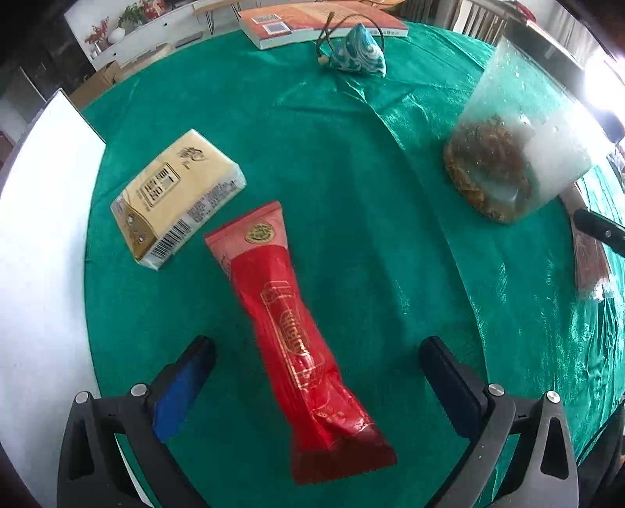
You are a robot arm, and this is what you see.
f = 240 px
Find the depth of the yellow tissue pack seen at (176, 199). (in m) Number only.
0.107
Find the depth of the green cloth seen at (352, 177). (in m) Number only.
0.135
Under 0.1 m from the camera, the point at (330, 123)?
no
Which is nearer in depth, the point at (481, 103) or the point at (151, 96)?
point at (481, 103)
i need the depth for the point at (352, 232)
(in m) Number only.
0.127
